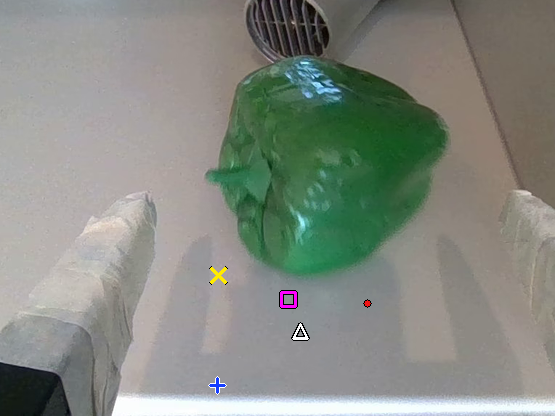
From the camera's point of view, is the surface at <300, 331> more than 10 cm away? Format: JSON {"result": true}
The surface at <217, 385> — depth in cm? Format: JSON {"result_cm": 17.4}
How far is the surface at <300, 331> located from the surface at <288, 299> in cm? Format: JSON {"result_cm": 1.4}
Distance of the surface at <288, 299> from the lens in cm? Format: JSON {"result_cm": 19.2}
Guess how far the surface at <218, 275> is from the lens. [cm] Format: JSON {"result_cm": 19.9}
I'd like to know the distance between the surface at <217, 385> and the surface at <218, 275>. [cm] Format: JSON {"result_cm": 4.5}
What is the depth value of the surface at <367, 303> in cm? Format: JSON {"result_cm": 19.0}
